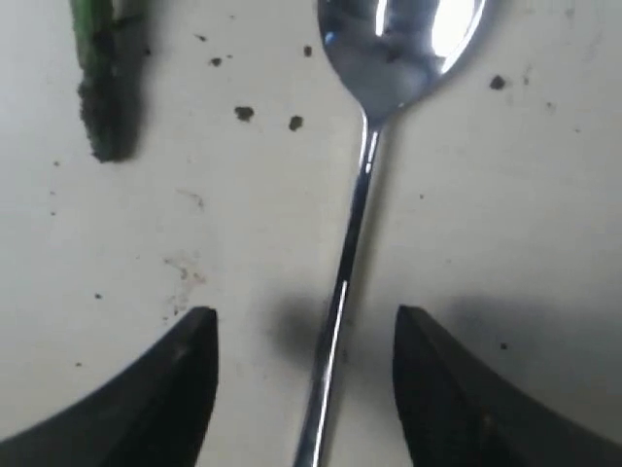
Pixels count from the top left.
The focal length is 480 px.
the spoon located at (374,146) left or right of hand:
right
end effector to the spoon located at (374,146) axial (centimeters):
2.1
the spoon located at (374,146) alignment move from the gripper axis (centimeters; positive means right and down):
(1.8, -4.5)
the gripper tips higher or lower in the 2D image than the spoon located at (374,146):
lower
